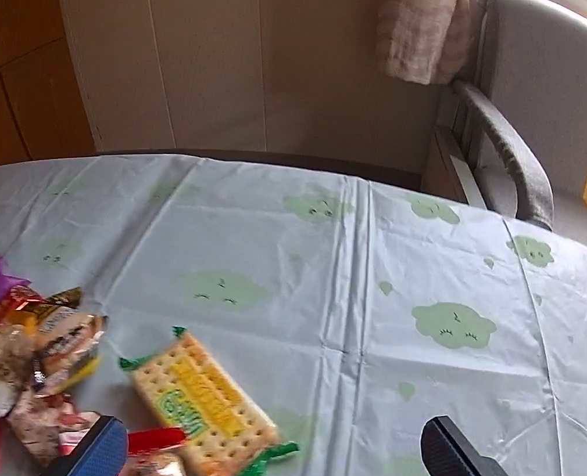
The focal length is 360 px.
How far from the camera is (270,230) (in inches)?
12.35

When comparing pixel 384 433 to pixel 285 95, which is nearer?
pixel 384 433

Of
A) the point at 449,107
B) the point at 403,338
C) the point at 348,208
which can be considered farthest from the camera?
the point at 449,107

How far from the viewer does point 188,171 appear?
39.4 centimetres

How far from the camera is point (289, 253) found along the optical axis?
292mm

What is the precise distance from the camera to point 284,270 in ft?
0.913

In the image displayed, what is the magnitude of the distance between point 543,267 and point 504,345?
0.424ft

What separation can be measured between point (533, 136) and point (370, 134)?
1.917 feet

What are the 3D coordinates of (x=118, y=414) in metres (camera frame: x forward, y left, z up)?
(0.179, 0.108, -0.104)

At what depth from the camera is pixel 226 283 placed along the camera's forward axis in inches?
10.45

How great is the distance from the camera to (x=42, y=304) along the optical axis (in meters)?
0.213

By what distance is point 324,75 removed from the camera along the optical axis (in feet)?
3.687

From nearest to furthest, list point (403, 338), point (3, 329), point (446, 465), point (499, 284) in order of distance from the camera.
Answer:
point (446, 465)
point (3, 329)
point (403, 338)
point (499, 284)

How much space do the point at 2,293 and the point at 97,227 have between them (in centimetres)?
11.8

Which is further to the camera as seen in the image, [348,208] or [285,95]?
[285,95]

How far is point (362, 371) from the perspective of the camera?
21.4cm

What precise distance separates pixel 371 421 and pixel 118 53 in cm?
147.8

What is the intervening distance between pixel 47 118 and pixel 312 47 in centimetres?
101.5

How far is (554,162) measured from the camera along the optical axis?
31.26 inches

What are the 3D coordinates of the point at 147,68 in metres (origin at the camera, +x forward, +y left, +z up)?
(1.195, 0.537, 0.684)

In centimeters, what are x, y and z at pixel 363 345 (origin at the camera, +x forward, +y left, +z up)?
(23.0, -4.8, -7.1)

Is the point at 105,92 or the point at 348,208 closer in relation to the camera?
the point at 348,208

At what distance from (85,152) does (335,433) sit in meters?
1.636
